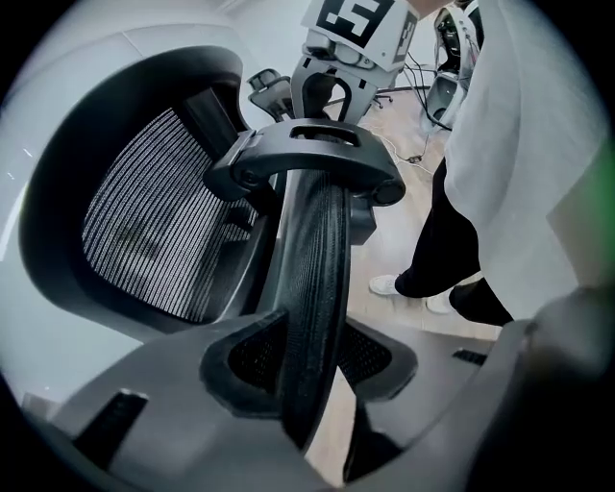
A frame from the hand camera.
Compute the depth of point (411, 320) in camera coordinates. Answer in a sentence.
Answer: The z-distance from the camera to point (411, 320) is 59.8 cm.
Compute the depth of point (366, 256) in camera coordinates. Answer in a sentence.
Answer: The z-distance from the camera to point (366, 256) is 85.4 cm.
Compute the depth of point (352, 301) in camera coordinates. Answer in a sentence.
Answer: The z-distance from the camera to point (352, 301) is 76.9 cm.
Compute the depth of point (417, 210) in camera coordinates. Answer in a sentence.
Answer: The z-distance from the camera to point (417, 210) is 83.4 cm.
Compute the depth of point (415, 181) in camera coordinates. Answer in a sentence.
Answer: The z-distance from the camera to point (415, 181) is 92.8 cm.
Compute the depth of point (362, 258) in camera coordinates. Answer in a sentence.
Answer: The z-distance from the camera to point (362, 258) is 85.8 cm.
